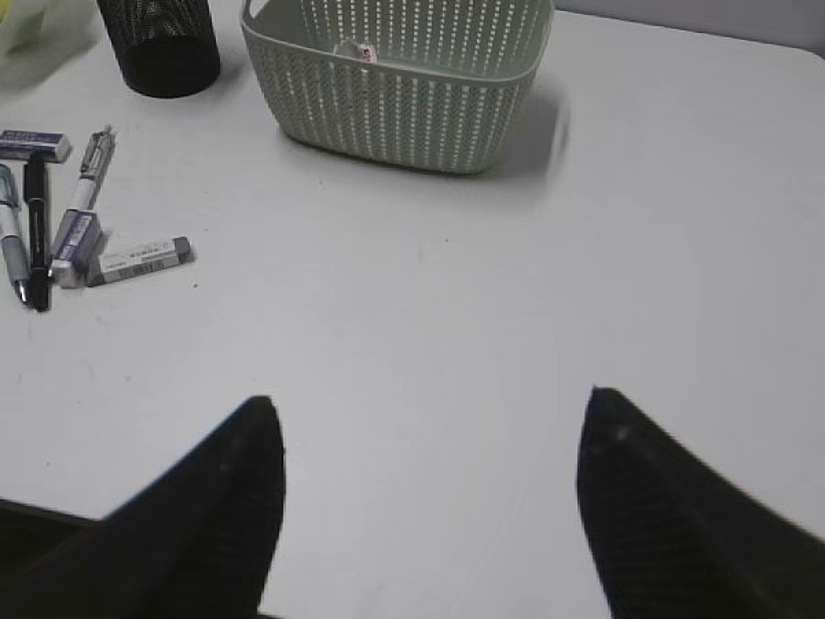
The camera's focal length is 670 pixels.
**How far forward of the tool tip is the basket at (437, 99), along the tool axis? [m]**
0.360

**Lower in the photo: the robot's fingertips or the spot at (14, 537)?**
the spot at (14, 537)

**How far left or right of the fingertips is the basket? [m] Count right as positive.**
0.008

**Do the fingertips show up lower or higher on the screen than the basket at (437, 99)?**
lower

